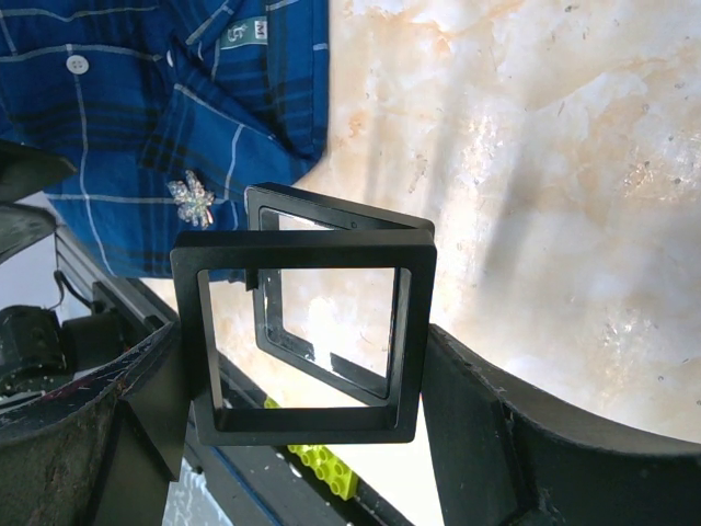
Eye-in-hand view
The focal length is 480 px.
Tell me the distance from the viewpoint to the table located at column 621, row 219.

0.174 m

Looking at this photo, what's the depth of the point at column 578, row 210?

0.183 m

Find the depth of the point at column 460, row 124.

0.212 m

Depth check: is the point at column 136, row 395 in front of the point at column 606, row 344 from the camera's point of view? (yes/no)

Yes

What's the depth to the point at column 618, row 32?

0.165 m

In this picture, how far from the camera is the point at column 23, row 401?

0.466 m

